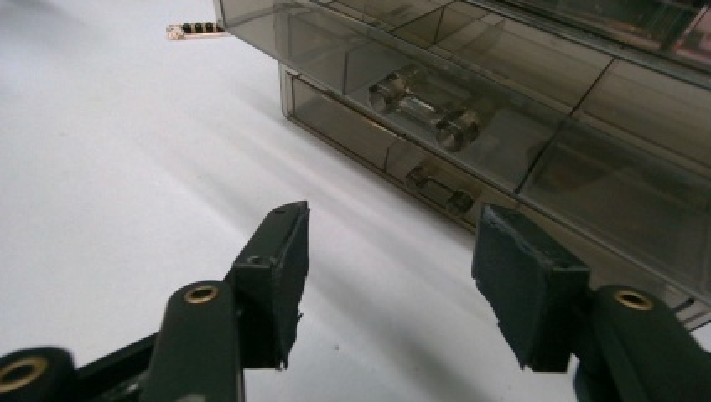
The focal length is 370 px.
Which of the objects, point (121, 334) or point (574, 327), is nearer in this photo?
point (574, 327)

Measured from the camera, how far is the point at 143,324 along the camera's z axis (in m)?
0.149

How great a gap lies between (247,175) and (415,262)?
10.5cm

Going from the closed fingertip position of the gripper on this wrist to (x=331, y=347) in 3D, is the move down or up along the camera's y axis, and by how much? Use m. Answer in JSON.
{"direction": "down", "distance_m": 0.053}

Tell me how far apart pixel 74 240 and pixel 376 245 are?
0.473 ft

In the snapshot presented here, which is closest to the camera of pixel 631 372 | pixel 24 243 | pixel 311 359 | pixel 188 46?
pixel 631 372

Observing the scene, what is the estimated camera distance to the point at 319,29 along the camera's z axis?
134 mm

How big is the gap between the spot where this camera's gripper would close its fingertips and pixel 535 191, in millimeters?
43

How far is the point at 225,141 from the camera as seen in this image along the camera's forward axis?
22.2 centimetres

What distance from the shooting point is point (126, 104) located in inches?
9.40

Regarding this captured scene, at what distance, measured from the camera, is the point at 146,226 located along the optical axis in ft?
0.588

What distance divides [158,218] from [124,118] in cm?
9.1

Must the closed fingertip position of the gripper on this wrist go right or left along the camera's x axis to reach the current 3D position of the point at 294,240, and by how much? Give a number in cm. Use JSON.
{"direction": "left", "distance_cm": 2.3}

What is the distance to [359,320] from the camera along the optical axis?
156 mm

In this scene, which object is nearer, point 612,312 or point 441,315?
point 612,312

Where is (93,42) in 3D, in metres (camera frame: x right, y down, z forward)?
(-0.206, -0.125, 0.284)

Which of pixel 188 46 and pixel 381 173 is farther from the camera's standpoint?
pixel 188 46

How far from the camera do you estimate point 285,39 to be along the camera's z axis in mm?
147

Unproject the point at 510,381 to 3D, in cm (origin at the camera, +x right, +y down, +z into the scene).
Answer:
(6.2, 7.2, 14.5)

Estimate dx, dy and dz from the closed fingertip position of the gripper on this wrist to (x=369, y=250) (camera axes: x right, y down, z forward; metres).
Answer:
(-0.002, 0.018, 0.068)

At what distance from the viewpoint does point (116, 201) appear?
7.39 inches

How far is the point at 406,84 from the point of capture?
0.117 meters

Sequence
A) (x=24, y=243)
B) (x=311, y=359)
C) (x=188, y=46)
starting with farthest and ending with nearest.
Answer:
(x=188, y=46) → (x=24, y=243) → (x=311, y=359)

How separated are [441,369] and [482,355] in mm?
19

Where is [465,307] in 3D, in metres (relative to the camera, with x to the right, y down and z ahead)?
(0.050, 0.048, 0.164)

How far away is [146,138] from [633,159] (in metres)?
0.236

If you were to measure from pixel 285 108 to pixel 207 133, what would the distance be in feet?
0.169
